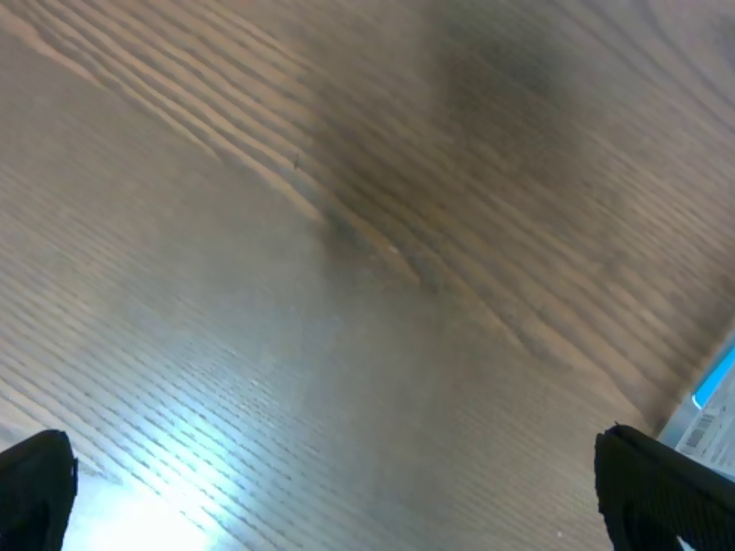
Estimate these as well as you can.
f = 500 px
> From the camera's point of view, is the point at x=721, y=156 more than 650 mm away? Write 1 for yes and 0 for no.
0
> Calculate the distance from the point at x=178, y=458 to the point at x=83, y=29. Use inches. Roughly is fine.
10 in.
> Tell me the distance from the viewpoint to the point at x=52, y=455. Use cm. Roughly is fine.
8 cm.
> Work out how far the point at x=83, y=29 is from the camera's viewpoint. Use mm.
284 mm.
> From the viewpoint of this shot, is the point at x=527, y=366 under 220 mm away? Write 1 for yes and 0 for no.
0
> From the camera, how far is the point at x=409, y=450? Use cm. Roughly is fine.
29 cm.
